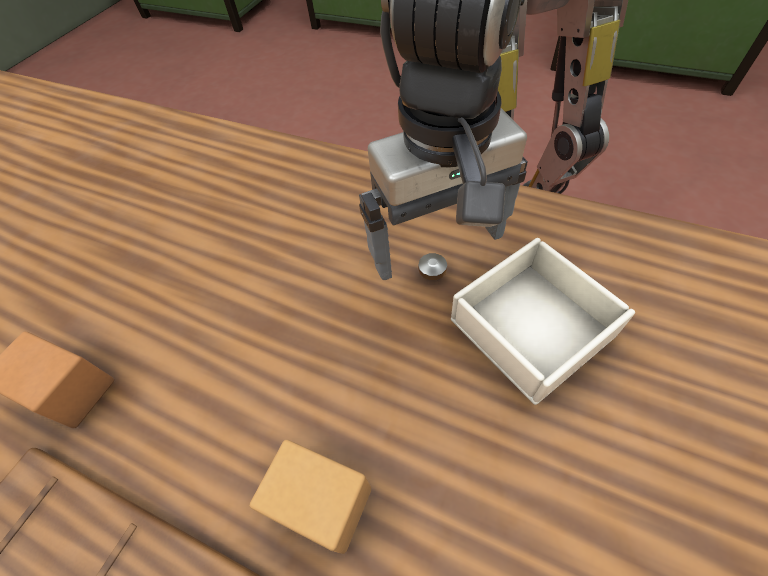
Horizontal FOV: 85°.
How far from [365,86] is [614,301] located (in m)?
2.05

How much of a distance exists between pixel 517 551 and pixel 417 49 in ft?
1.12

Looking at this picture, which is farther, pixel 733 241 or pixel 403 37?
pixel 733 241

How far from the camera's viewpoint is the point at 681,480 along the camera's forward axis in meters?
0.32

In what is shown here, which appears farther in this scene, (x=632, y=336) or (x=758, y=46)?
(x=758, y=46)

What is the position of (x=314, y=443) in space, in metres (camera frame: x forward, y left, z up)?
(0.358, 0.059, -0.132)

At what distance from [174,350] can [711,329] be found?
51.3cm

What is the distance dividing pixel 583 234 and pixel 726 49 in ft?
6.49

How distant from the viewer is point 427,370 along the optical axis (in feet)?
1.27

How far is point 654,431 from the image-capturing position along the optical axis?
1.128ft

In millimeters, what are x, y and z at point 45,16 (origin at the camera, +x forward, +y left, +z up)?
(2581, 2073, 1663)

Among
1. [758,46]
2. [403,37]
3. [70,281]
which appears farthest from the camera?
[758,46]

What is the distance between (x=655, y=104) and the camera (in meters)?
1.87

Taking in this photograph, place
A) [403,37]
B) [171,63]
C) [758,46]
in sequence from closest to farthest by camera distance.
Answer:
[403,37]
[758,46]
[171,63]

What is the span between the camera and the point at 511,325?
1.320ft

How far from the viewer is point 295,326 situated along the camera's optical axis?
0.42 metres

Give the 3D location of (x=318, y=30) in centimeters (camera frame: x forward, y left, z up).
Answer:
(249.6, 38.8, 152.5)

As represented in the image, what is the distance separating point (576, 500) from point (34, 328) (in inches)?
21.44

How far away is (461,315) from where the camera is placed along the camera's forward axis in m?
0.39

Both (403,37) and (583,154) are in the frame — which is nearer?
(403,37)

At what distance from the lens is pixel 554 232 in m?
0.47

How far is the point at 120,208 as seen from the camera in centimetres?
54.3

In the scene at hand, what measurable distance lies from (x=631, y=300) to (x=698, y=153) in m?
1.70
